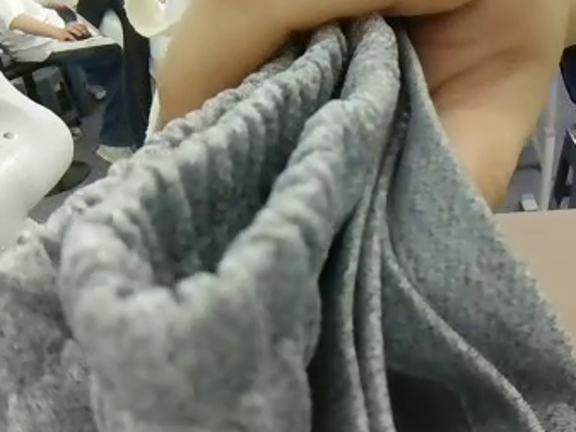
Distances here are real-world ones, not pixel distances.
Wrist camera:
[INFO] the spot at pixel 573,315 distance from the spot at pixel 434,362: 64.8 cm
[INFO] estimated depth of the spot at pixel 434,362: 7.7 cm
[INFO] sensor-to-spot at pixel 571,313 distance: 64.7 cm
[INFO] the spot at pixel 561,181 distance from lens: 206.4 cm
[INFO] depth of the spot at pixel 457,393: 7.7 cm
[INFO] depth at the spot at pixel 55,137: 72.8 cm
[INFO] the spot at pixel 573,315 depth from viewpoint: 64.3 cm
